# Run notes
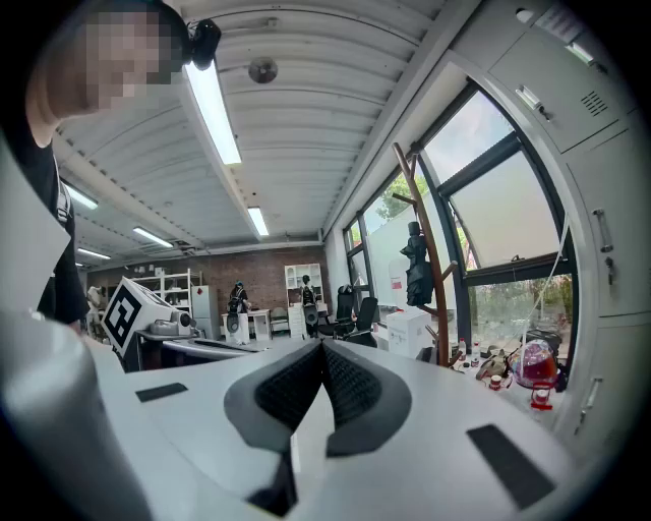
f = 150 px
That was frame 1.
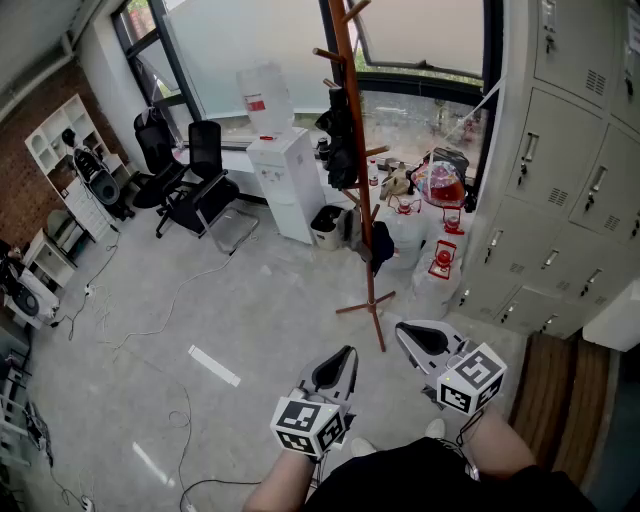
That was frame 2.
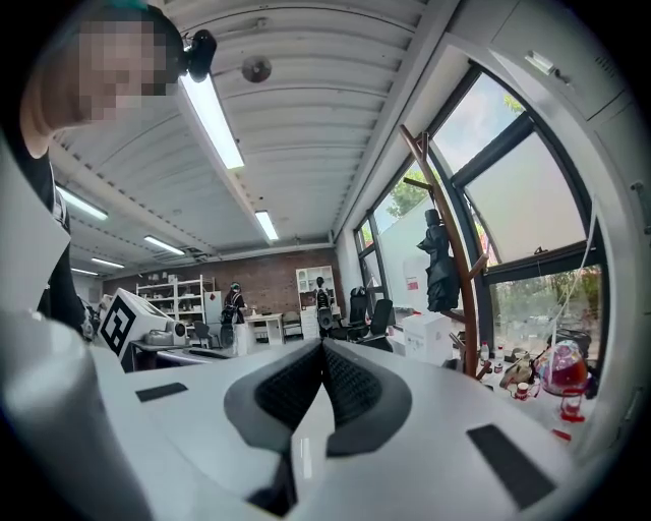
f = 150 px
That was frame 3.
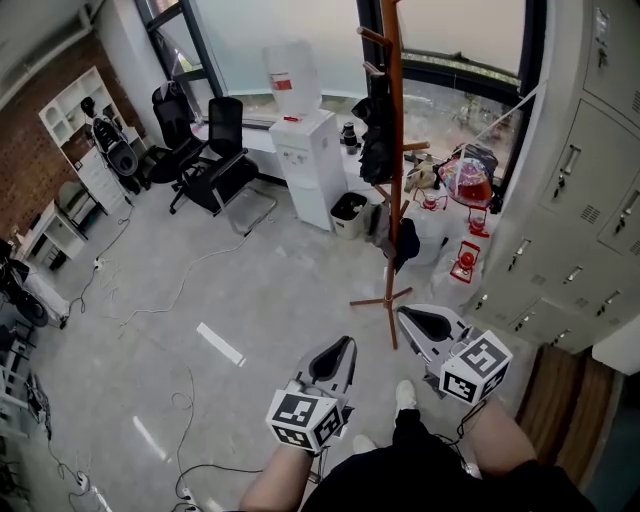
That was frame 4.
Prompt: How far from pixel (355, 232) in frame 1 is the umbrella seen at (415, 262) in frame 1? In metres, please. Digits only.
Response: 2.94

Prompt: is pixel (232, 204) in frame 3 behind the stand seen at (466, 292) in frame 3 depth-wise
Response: yes

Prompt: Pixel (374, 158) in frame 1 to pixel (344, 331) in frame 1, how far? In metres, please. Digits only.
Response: 2.47

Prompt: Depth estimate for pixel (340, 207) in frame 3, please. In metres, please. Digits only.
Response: 3.12

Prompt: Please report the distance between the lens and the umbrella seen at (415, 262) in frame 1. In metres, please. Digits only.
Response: 0.45

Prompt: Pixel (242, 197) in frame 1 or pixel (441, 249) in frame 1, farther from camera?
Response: pixel (242, 197) in frame 1

